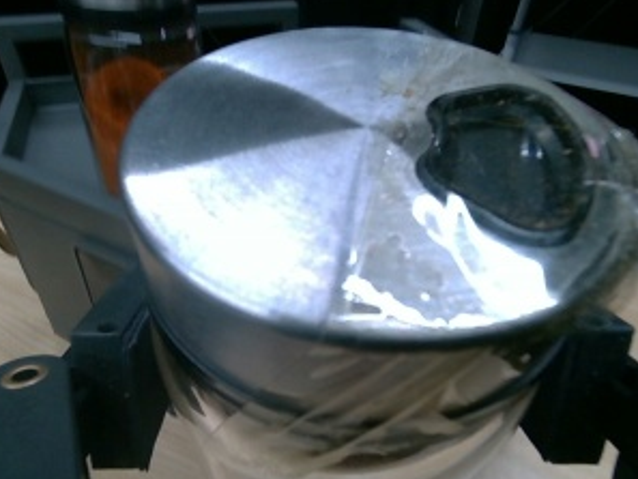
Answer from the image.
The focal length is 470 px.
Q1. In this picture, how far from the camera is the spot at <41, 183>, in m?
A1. 0.181 metres

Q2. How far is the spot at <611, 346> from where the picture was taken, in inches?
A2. 2.8 inches

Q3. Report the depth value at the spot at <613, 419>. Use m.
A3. 0.075 metres

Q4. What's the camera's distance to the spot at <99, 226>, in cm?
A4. 17.8 centimetres

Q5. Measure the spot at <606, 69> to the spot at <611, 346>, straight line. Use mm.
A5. 2651 millimetres

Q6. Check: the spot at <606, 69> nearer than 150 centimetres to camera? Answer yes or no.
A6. No

